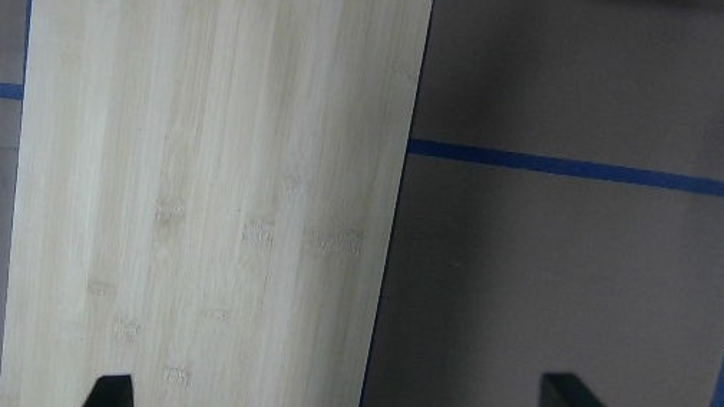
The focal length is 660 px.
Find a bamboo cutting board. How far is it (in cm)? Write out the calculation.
Position in the image: (215, 129)
Edge pixels: (18, 184), (388, 240)
Apparent size = √((388 − 18)² + (240 − 184)²) = 374 px
Physical size ≈ 23.9 cm
Distance = focal length × physical size ÷ apparent size = 660 × 23.9 ÷ 374 = 42.2 cm
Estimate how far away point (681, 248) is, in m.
0.42
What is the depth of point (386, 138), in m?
0.41
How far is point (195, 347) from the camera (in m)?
0.44
